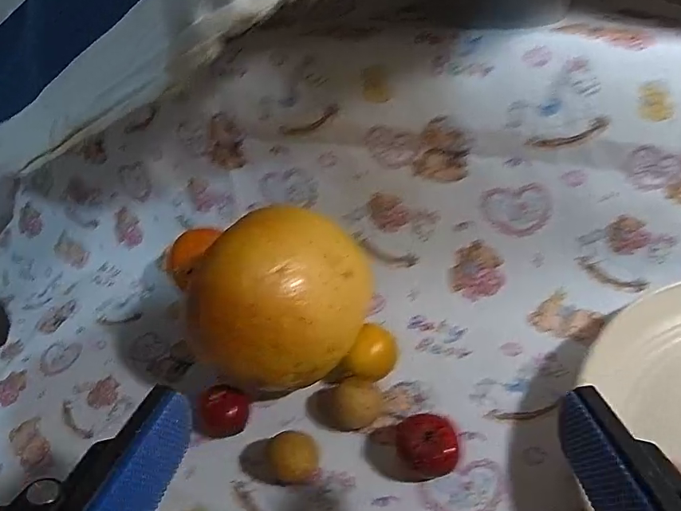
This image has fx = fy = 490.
Prompt: In this image, which is closer: the small yellow fruit at pixel (293, 451) or the teddy-print tabletop cloth at pixel (518, 181)?
Response: The small yellow fruit.

Prompt: Please report the distance between the lens and the big yellow pomelo at pixel (279, 292). Use millimeters. No need to be exact.
Response: 190 millimeters.

Prompt: The big yellow pomelo at pixel (279, 292): how wide? Use millimeters. No need to be exact.
Response: 73 millimeters.

